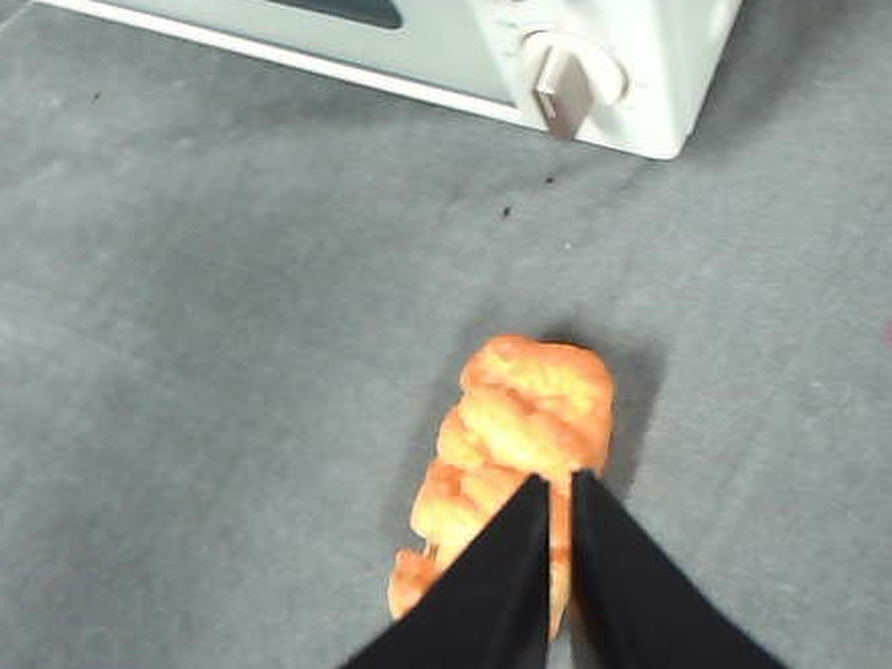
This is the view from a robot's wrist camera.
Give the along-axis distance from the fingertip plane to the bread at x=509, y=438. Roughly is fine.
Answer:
16 centimetres
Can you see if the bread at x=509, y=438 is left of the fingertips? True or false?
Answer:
True
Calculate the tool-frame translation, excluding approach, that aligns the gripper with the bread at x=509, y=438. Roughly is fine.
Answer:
Left 2 centimetres; down 8 centimetres
